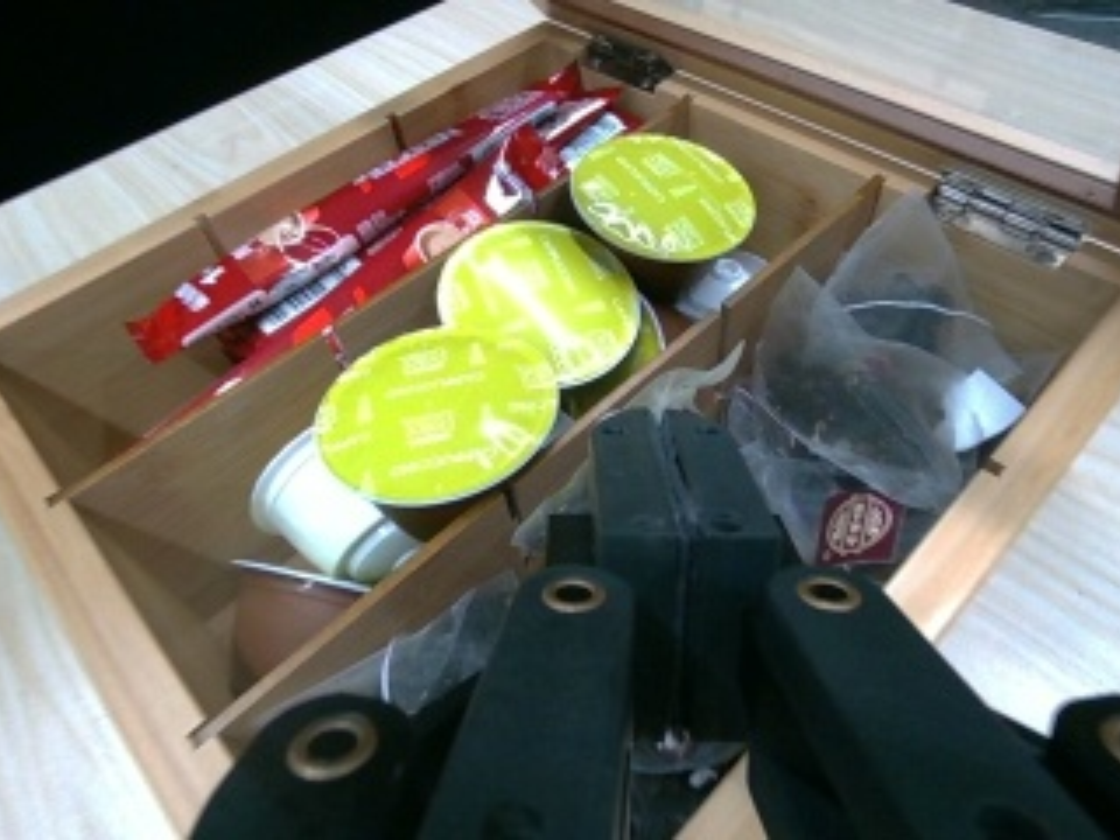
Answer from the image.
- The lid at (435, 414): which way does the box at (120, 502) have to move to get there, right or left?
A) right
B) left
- A)
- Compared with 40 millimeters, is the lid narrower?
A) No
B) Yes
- A)
